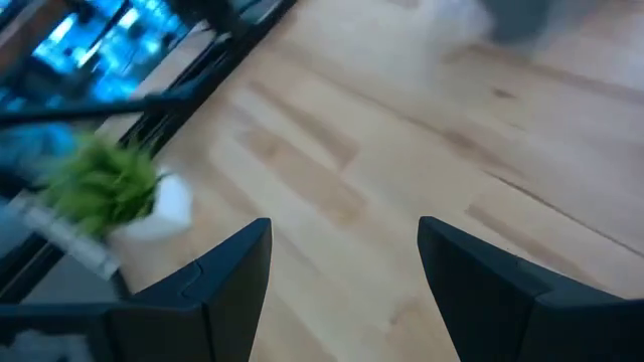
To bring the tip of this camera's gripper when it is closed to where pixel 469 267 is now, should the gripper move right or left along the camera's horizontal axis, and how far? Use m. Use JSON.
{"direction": "right", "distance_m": 0.024}

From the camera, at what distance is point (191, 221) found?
0.426 meters

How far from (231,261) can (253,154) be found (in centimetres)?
37.1

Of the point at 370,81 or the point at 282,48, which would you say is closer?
the point at 370,81

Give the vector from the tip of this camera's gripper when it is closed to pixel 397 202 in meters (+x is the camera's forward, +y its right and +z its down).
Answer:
(0.222, 0.068, 0.004)

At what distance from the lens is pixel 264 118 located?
454 millimetres

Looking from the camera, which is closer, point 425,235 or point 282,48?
point 425,235

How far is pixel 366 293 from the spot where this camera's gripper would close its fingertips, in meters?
0.218

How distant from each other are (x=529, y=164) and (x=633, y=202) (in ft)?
0.250

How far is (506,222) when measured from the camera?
28.5 cm

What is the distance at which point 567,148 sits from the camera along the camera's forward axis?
290 millimetres

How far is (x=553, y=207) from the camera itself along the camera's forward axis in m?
0.276

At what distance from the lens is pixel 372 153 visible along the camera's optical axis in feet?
1.199

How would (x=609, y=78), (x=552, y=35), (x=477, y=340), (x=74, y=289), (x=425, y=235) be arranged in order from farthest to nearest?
(x=74, y=289) > (x=552, y=35) > (x=609, y=78) > (x=425, y=235) > (x=477, y=340)

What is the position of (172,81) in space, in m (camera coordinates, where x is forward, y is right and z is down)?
(0.572, -0.259, -0.173)

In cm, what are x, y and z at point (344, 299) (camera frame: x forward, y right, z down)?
(31.1, 2.4, 11.3)

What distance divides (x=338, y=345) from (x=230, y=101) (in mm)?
371

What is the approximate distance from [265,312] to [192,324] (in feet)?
1.002

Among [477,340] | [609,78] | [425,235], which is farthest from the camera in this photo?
[609,78]

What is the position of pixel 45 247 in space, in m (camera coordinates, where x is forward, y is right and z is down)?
(0.502, -0.425, 0.104)

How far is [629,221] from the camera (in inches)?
9.92

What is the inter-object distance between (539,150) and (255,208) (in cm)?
30.4

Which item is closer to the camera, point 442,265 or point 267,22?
point 442,265

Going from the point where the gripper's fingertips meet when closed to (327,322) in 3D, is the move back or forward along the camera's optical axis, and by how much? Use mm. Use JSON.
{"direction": "forward", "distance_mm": 199}

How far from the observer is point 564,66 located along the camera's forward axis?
1.054 feet

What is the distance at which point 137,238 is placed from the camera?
0.452m

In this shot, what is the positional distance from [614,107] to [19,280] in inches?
31.12
